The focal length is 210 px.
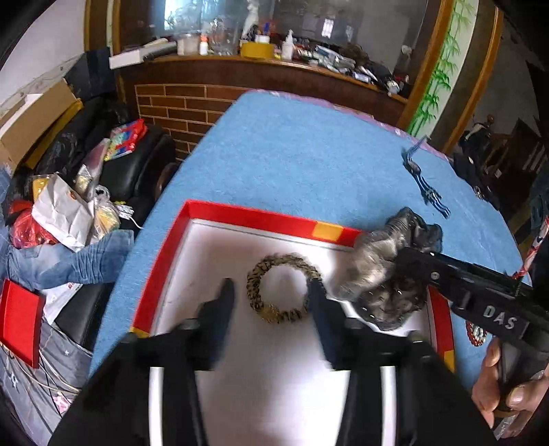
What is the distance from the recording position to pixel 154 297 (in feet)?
0.418

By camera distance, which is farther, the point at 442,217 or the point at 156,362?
the point at 442,217

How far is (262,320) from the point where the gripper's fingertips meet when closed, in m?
0.035

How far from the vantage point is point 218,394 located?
108 millimetres

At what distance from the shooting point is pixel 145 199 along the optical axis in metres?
0.663

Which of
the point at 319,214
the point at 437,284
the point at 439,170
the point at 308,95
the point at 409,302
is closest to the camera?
the point at 437,284

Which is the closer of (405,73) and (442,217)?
(442,217)

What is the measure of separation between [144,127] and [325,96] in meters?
0.650

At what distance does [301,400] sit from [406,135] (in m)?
0.646

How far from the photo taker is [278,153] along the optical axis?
0.289 m

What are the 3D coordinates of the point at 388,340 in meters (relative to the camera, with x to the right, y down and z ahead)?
(0.046, 0.044, 0.066)

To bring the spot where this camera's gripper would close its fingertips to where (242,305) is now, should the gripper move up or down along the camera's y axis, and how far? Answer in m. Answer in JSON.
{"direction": "down", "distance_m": 0.022}

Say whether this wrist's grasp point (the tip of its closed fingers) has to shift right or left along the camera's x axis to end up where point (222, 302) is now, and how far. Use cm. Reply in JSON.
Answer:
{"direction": "left", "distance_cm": 2.4}

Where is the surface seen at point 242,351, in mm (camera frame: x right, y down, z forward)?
(-21, 86, 130)

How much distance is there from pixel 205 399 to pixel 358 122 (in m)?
0.572

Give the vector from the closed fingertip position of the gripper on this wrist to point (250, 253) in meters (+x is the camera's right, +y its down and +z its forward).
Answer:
(-0.018, -0.015, 0.046)

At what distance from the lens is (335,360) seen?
0.068m

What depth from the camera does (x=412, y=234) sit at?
14.0cm

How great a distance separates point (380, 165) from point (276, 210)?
0.235m

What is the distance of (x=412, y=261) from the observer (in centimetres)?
12.3

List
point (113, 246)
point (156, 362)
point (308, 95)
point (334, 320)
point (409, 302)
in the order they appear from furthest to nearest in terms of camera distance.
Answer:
point (308, 95)
point (113, 246)
point (409, 302)
point (334, 320)
point (156, 362)

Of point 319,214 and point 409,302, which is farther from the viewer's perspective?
point 319,214

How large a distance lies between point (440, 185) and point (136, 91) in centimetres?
112.7

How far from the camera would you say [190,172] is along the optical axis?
0.242 meters

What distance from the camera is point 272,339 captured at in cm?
13.6

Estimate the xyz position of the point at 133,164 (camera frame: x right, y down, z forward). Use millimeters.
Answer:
(-489, -229, 600)

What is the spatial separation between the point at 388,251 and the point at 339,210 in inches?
4.31
